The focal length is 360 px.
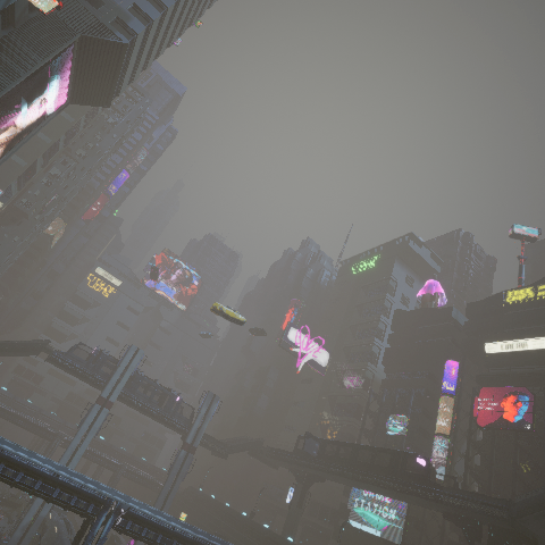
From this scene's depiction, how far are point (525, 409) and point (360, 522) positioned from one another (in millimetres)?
26477

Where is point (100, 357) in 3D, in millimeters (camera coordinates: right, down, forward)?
(-24530, 12052, 49063)

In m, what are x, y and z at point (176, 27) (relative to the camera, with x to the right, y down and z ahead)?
(-12.37, -30.82, 45.81)

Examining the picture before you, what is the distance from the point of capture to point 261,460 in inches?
2460

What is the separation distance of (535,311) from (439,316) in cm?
1402

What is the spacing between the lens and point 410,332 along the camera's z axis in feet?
219

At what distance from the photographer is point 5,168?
52217 millimetres

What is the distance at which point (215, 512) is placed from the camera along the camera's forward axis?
60.3 m

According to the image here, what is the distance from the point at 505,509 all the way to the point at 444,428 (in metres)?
27.1

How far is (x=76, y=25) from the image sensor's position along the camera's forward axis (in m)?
31.3

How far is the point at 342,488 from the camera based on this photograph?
205 feet

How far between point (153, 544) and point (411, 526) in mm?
36413

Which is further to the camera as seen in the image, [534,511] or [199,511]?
[199,511]

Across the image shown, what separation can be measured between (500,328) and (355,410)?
3020 centimetres

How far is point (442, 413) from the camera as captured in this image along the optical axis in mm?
58719

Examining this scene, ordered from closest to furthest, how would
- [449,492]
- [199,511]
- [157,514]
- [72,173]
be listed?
[157,514], [449,492], [199,511], [72,173]

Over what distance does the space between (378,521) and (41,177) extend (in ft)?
267

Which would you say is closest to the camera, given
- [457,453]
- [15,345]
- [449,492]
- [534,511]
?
[534,511]

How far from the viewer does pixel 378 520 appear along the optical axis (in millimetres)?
49531

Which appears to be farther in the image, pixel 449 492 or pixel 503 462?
pixel 503 462

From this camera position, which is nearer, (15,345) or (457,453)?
(15,345)

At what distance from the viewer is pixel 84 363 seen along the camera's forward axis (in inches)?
1879

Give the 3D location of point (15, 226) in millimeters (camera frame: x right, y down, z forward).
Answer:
(-49615, -8743, 65749)
